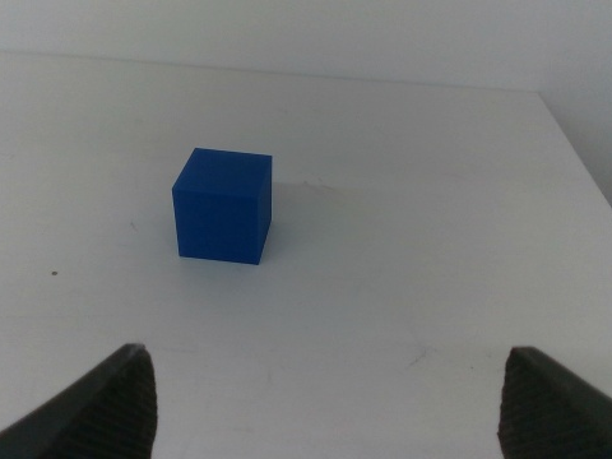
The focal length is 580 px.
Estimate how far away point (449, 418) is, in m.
0.287
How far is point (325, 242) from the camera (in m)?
0.393
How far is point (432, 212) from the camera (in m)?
0.431
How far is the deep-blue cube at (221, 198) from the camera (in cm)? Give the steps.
True size ≈ 6.9 cm
Endpoints: (216, 259), (226, 152)
Size in the image = √((226 − 216)² + (259 − 152)²) = 107 px
Depth = focal length × true size / size in the image = 580 × 6.9 / 107 = 37.4 cm
